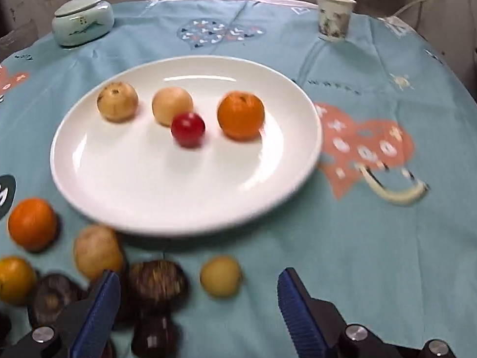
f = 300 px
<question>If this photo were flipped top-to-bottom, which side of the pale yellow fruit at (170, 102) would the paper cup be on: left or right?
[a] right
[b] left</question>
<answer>a</answer>
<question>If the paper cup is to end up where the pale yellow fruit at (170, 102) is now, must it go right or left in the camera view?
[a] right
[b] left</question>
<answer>b</answer>
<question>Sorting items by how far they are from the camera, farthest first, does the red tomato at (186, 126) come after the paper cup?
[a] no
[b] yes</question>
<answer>b</answer>
